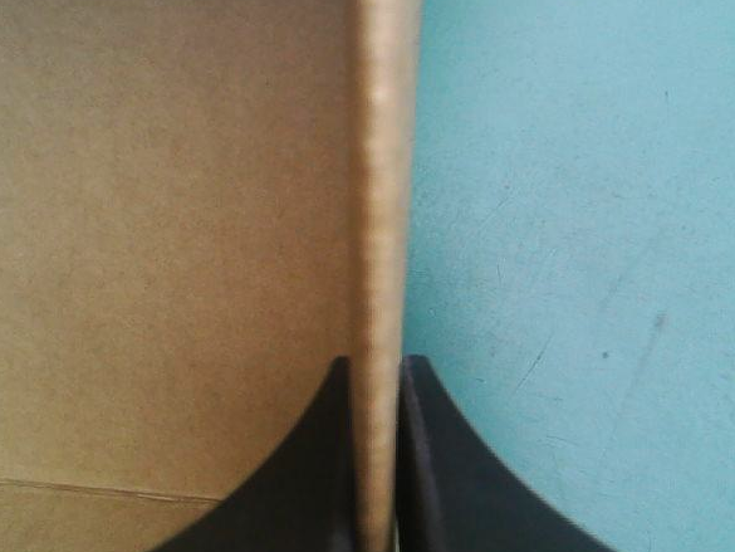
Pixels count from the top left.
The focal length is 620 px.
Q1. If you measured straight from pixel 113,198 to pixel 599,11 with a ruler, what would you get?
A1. 36.3 cm

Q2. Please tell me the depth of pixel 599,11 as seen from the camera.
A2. 40.4 cm

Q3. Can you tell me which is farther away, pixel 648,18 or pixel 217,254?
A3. Pixel 648,18

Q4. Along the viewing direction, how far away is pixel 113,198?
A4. 16.1 cm

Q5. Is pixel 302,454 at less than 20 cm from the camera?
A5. Yep

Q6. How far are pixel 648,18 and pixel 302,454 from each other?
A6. 41.7 cm

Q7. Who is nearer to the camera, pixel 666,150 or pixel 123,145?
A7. Pixel 123,145

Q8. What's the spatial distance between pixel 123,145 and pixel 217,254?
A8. 3.6 cm

